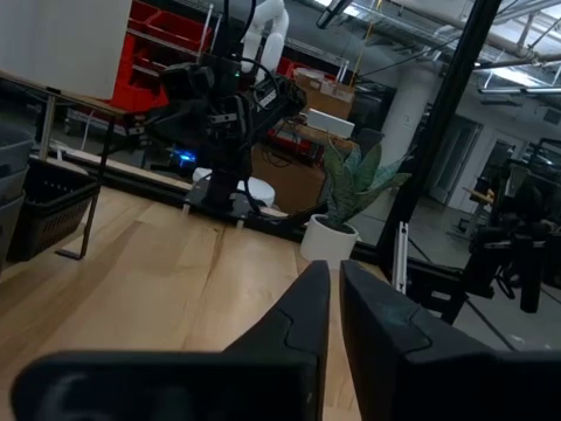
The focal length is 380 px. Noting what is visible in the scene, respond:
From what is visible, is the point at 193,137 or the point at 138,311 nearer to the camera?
the point at 138,311

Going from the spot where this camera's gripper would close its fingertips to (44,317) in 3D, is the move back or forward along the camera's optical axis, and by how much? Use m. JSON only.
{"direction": "forward", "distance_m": 0.260}

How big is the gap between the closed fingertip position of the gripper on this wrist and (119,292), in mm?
394

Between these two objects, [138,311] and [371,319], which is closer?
[371,319]

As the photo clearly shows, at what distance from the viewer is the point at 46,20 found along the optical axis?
52.8cm

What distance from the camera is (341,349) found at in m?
0.48

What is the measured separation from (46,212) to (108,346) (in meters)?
0.16

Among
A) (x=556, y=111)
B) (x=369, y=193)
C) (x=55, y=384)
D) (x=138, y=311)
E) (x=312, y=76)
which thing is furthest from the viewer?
(x=556, y=111)

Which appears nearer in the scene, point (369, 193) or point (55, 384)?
point (55, 384)

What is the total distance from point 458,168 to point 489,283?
4973 mm

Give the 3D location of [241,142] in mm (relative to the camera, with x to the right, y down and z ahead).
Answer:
(-69, -122, 687)

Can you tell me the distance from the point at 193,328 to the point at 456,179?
5541 mm

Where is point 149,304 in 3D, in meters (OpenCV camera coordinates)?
(-0.150, 0.108, 0.440)

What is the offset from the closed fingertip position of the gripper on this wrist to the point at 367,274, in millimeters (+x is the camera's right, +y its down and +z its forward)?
(5, -4, -16)

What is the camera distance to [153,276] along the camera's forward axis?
49.5cm

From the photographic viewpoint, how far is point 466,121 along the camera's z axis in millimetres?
5200

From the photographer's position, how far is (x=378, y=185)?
66.1 cm

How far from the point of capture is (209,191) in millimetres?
767

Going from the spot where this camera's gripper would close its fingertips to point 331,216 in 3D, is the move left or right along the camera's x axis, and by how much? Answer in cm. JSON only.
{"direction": "right", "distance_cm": 8.2}

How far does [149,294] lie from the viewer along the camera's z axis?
17.99 inches

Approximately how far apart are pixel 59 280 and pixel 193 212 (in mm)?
345

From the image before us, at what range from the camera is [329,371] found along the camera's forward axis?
42.8cm

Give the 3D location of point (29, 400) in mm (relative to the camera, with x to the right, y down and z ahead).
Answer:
(-23, 18, 36)

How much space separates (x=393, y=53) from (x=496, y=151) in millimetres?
1983

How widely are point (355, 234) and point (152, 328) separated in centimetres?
41.7

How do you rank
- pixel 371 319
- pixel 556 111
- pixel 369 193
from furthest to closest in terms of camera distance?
1. pixel 556 111
2. pixel 369 193
3. pixel 371 319

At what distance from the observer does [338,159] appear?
2.207ft
